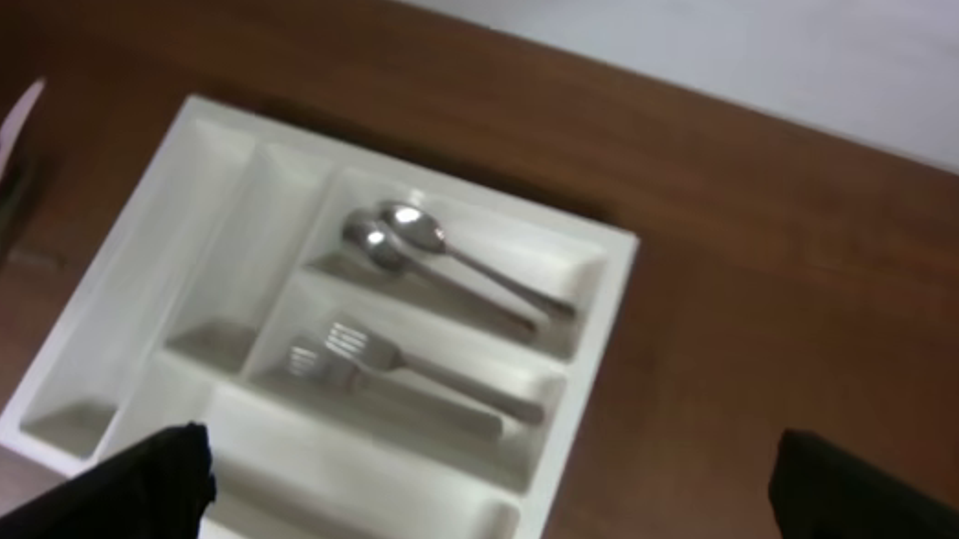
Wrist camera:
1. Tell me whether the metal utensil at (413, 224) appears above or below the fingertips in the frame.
Above
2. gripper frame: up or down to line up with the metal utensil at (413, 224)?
Down
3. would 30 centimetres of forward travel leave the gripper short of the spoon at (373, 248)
Yes
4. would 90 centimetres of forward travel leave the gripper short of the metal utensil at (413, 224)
No
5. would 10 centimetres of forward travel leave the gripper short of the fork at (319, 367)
Yes
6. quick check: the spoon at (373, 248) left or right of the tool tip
Left
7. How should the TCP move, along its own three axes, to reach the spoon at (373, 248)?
Left 100 millimetres / down 151 millimetres / forward 396 millimetres
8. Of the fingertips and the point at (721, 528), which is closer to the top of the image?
The fingertips
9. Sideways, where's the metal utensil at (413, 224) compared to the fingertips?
Left 66 millimetres
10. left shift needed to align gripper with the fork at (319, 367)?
Yes
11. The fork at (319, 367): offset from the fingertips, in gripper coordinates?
Left 144 millimetres / down 242 millimetres / forward 347 millimetres
